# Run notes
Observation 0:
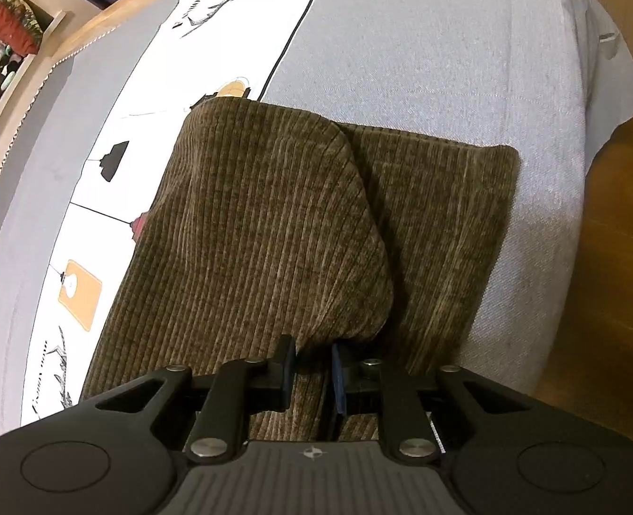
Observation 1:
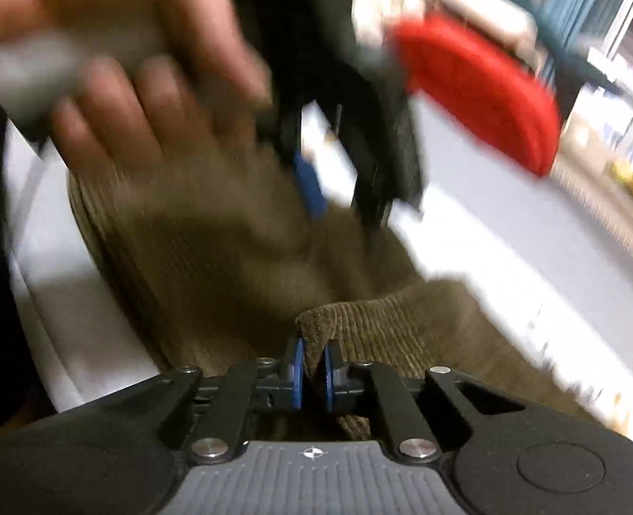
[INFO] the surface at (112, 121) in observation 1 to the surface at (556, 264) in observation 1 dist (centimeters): 68.7
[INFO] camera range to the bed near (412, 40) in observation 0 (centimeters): 20.8
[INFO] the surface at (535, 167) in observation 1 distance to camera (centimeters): 73.7
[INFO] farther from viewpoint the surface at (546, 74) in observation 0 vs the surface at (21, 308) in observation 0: surface at (21, 308) in observation 0
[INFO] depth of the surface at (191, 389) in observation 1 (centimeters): 7.9
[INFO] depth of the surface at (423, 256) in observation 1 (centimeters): 40.8
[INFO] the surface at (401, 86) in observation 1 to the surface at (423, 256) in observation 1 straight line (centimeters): 29.9
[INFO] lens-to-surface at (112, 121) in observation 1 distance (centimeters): 11.3
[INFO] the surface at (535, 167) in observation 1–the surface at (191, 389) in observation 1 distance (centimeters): 91.2
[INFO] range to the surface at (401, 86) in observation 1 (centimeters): 13.2
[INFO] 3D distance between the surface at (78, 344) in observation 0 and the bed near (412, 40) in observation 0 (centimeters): 44.4
